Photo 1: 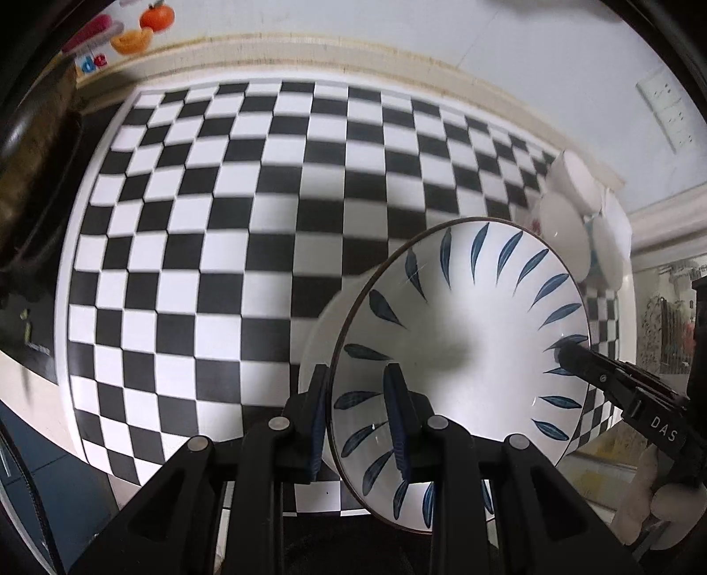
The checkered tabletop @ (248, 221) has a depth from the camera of 233 mm.
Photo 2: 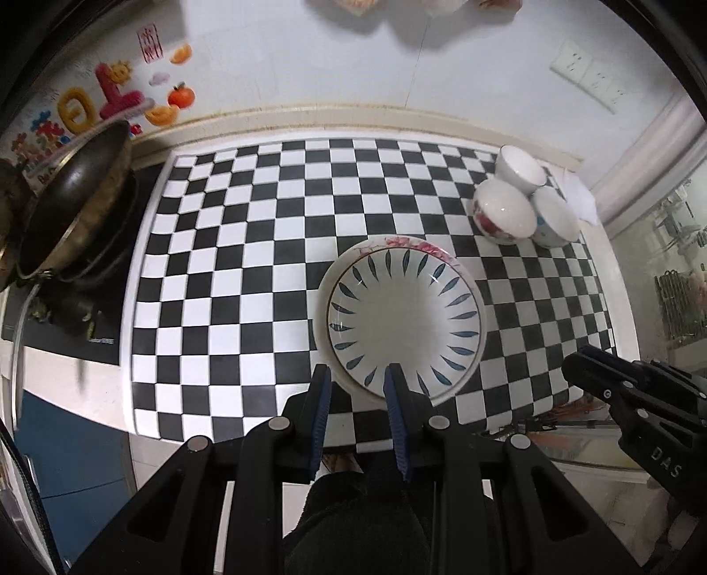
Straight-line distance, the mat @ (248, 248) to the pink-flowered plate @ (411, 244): 228 mm.
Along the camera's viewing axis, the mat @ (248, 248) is 362 mm out.
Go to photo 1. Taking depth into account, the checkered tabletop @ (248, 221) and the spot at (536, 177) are 419 mm apart.
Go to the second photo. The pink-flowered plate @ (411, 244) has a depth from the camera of 333 mm.
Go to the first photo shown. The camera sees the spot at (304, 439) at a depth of 73 mm.
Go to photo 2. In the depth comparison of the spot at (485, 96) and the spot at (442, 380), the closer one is the spot at (442, 380).
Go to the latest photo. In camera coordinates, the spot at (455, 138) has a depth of 487 mm.
